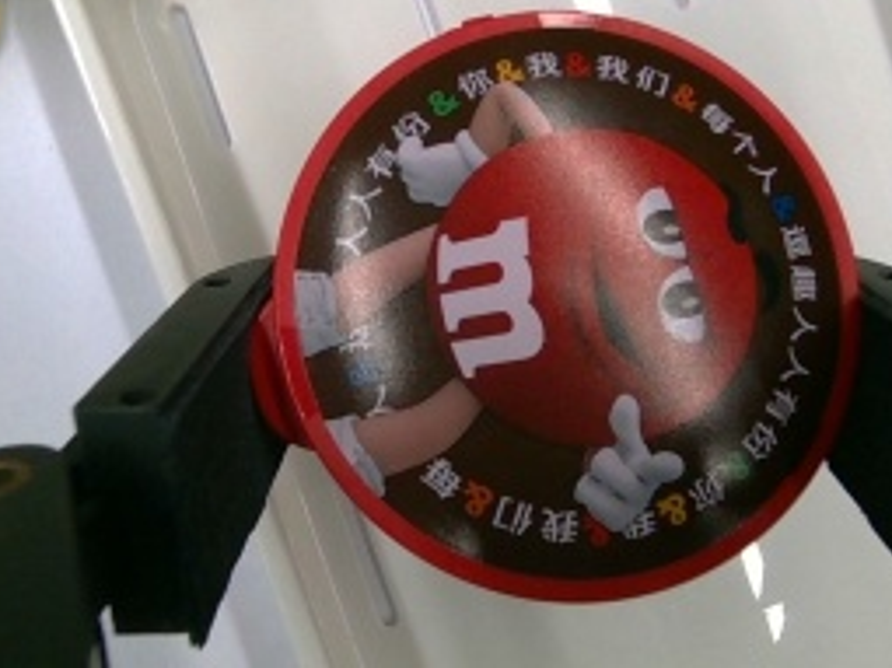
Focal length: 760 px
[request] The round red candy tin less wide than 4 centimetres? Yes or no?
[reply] no
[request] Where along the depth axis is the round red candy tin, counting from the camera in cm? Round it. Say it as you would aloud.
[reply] eight centimetres
